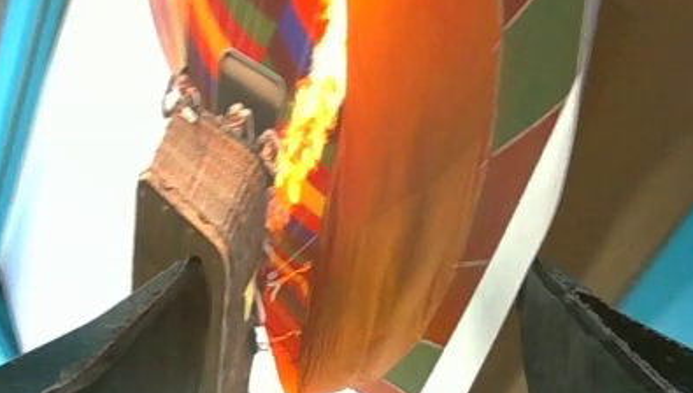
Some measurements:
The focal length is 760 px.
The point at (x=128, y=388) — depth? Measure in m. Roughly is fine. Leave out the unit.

0.10

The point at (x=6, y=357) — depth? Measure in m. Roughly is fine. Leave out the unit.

0.41

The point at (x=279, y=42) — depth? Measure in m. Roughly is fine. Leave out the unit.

0.26

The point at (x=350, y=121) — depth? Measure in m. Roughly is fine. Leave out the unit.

0.24

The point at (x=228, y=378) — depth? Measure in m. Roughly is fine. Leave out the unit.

0.30

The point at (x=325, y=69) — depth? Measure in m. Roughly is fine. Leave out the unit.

0.24

